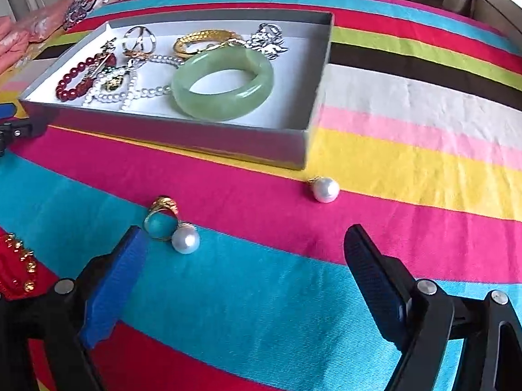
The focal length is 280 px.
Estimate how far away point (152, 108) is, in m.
0.217
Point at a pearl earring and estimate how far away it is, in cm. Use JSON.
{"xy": [185, 240], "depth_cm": 13.1}
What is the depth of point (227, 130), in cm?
15.3
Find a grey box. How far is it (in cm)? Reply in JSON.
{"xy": [302, 146], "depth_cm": 14.5}
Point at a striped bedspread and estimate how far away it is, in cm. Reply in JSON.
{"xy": [403, 183], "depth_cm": 14.8}
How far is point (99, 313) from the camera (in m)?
0.067
